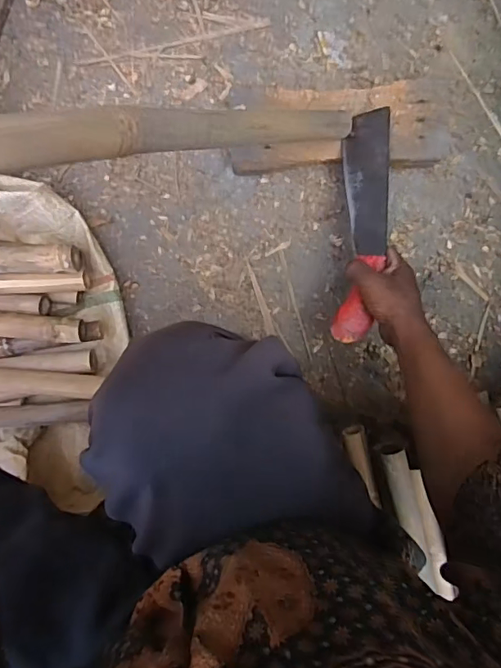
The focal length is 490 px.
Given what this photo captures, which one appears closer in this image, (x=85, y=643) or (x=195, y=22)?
(x=85, y=643)

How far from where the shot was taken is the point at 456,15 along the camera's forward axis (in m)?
0.692

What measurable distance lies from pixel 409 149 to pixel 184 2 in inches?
14.92

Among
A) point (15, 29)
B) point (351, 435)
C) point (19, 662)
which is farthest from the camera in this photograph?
point (15, 29)

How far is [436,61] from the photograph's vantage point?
2.309 ft

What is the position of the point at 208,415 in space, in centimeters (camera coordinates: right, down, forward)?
(-2.7, 5.3, 31.8)

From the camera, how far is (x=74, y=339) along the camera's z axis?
2.197 ft

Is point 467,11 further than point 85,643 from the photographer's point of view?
Yes

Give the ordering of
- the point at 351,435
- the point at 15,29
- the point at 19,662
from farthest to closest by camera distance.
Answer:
1. the point at 15,29
2. the point at 351,435
3. the point at 19,662

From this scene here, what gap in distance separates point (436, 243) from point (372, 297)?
0.732 feet

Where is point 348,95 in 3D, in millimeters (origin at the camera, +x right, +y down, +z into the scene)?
(135, -330, 676)

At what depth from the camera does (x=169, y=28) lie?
0.694 metres

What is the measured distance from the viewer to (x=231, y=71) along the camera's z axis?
0.705 metres

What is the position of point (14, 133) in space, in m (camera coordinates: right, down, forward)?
(-0.148, -0.126, 0.307)

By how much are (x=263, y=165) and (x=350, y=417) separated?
1.306 feet

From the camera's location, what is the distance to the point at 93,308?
0.720m

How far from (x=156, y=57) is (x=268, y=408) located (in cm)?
59.2

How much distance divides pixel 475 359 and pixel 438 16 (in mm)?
499

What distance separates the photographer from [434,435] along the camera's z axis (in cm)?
47.9

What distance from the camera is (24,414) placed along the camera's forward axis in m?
0.686

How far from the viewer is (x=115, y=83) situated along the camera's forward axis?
2.312 feet

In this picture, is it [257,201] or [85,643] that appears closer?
[85,643]

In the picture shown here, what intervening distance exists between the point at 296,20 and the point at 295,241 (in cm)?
31.1
